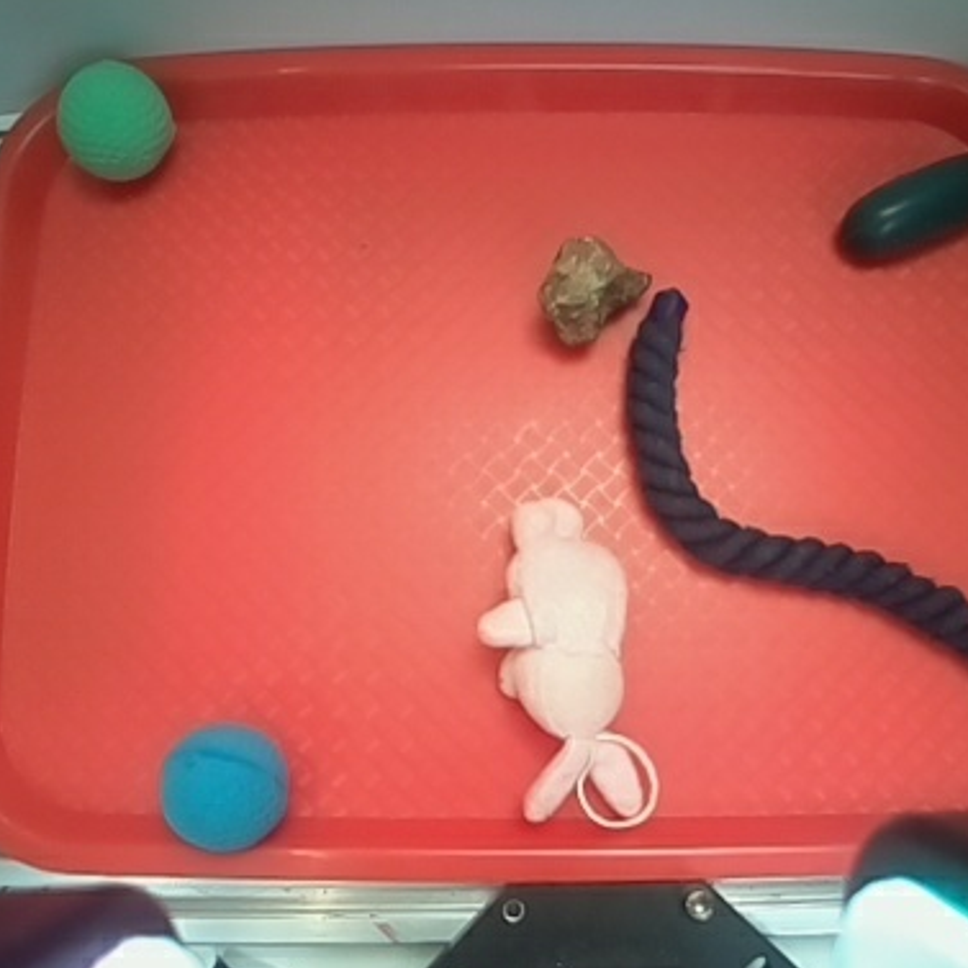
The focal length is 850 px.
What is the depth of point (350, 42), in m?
0.309
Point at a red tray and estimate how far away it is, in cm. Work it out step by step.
Location: (268, 360)
Opposite edges: (531, 47), (531, 879)
Size in the image = 879 - 47 = 832 px
True size ≈ 30.0 cm
Depth = focal length * true size / size in the image = 850 * 30.0 / 832 = 30.6 cm
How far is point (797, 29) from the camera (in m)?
0.301
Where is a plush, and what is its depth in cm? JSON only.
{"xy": [573, 632], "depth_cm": 26.3}
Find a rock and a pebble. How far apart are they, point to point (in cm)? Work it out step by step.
Rock: pixel (586, 286), depth ≈ 27.9 cm
Pebble: pixel (925, 209), depth ≈ 29.4 cm
Offset in the image plane ≈ 12.8 cm
Depth offset = 29.4 - 27.9 = 1.5 cm
Total distance = sqrt(offset in the image plane^2 + depth offset^2) = sqrt(12.8^2 + 1.5^2) = 12.9 cm
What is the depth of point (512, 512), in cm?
30.1
